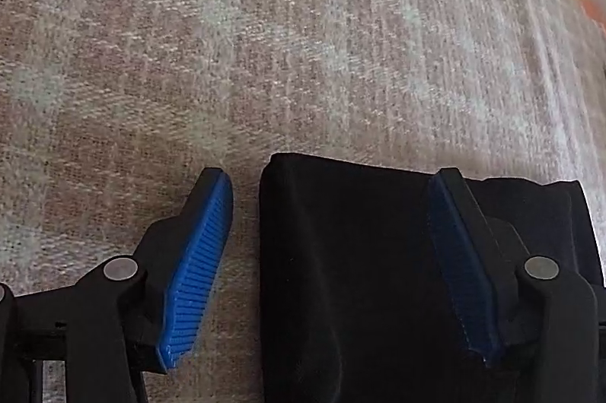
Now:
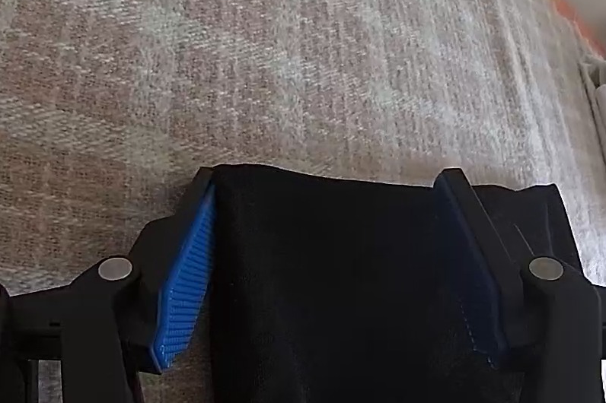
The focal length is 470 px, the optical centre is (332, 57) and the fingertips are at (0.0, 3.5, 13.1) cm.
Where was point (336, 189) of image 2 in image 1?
[373, 177]
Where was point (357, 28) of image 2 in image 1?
[398, 25]
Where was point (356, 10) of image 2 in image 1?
[397, 7]
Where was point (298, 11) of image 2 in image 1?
[344, 8]
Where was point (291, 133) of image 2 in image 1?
[338, 122]
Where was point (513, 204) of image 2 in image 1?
[537, 198]
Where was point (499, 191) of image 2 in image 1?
[525, 185]
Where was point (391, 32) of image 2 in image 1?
[429, 29]
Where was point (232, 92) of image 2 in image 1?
[285, 82]
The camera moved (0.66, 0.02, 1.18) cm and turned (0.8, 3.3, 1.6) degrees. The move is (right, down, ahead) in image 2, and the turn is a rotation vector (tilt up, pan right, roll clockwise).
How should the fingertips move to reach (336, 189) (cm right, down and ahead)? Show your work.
Match in image 1: (373, 177)
Lens distortion: too large to triangulate
Estimated depth ~ 14.1 cm
Right of the camera = (x - centre x) * depth / focal length = (336 - 332) * 14.1 / 470 = 0.1 cm
Down from the camera = (y - centre y) * depth / focal length = (189 - 57) * 14.1 / 470 = 4.0 cm
From the fingertips = (right, down, depth) - fingertips = (0.1, 4.0, 14.1) - (0.0, 3.5, 13.1) = (0.1, 0.5, 1.0) cm
Between the fingers? maybe
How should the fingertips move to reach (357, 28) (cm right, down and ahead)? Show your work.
Match in image 1: (398, 25)
Lens distortion: small
Without the rotation = (398, 25) rotated by (-0.8, -3.3, -1.6) degrees = (370, 30)
Shift in x = 370 - 357 = 13 px
Pixels from centre = 370 - 332 = 38 px
Depth = (focal length * move right - pixels from centre * move ahead) / shift = (470 * 0.66 - 38 * 1.18) / 13 = (310.2 - 44.84) / 13 = 265.36 / 13 = 20.4 cm
Right of the camera = (x - centre x) * depth / focal length = (357 - 332) * 20.4 / 470 = 1.1 cm
Down from the camera = (y - centre y) * depth / focal length = (28 - 57) * 20.4 / 470 = -1.3 cm
From the fingertips = (right, down, depth) - fingertips = (1.1, -1.3, 20.4) - (0.0, 3.5, 13.1) = (1.1, -4.8, 7.3) cm
Between the fingers? no
